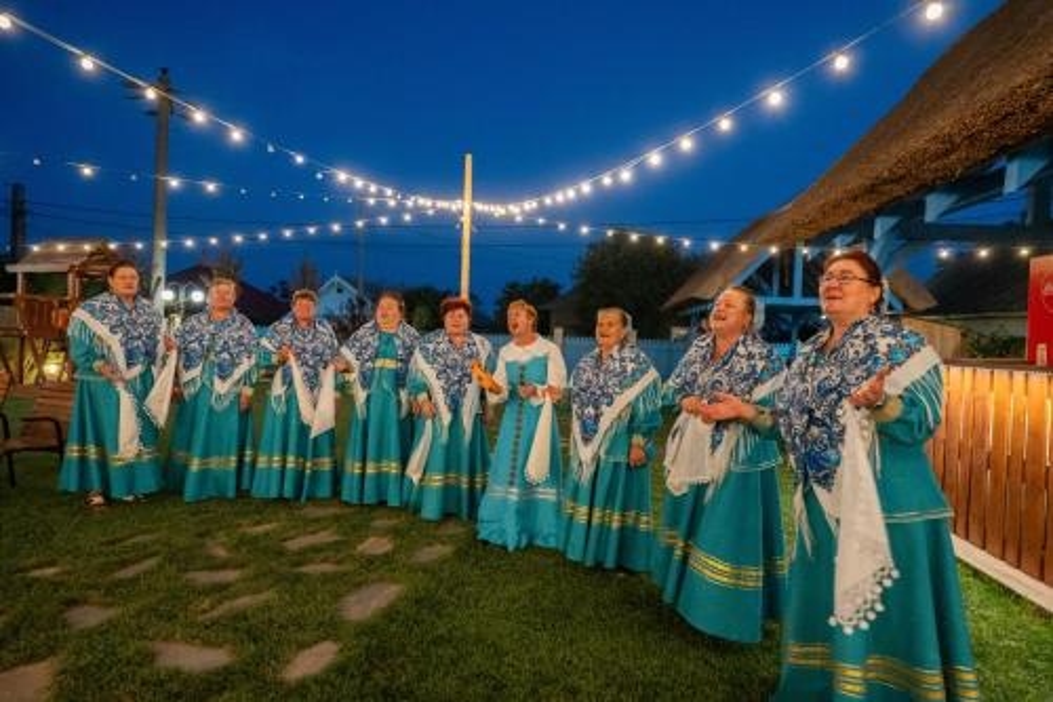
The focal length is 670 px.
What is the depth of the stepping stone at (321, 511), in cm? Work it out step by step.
Opposite edges: (299, 511), (344, 511)
Physical span ≈ 39.8 cm
Apparent span = 344 − 299 = 45 px
Distance from the camera = focal length × physical span ÷ apparent span = 670 × 39.8 ÷ 45 = 592.6 cm
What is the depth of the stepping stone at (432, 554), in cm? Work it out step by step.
Opposite edges: (412, 558), (453, 548)
Physical span ≈ 30.5 cm
Apparent span = √((453 − 412)² + (558 − 548)²) = 42 px
Distance from the camera = focal length × physical span ÷ apparent span = 670 × 30.5 ÷ 42 = 486.5 cm
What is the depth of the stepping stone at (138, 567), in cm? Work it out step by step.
Opposite edges: (111, 578), (160, 558)
Physical span ≈ 33.7 cm
Apparent span = √((160 − 111)² + (578 − 558)²) = 53 px
Distance from the camera = focal length × physical span ÷ apparent span = 670 × 33.7 ÷ 53 = 426.0 cm
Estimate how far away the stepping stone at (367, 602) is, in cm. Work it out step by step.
Opposite edges: (343, 618), (400, 584)
Physical span ≈ 39.1 cm
Apparent span = √((400 − 343)² + (618 − 584)²) = 66 px
Distance from the camera = focal length × physical span ÷ apparent span = 670 × 39.1 ÷ 66 = 396.9 cm
